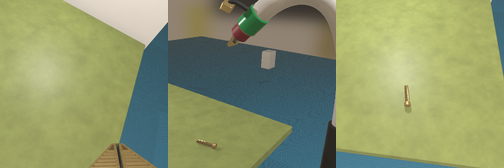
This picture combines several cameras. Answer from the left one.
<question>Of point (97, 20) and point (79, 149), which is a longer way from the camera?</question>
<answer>point (97, 20)</answer>
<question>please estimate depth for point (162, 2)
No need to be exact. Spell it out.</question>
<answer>forty-eight centimetres</answer>
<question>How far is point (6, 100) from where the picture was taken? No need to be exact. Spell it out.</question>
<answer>forty-one centimetres</answer>
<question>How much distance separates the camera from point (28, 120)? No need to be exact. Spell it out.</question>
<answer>forty centimetres</answer>
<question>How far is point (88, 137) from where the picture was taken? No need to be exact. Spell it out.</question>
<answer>forty-one centimetres</answer>
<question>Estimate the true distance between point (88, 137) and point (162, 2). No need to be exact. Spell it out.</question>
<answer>fifty-two centimetres</answer>
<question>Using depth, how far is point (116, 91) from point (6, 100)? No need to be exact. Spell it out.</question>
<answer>thirty-two centimetres</answer>
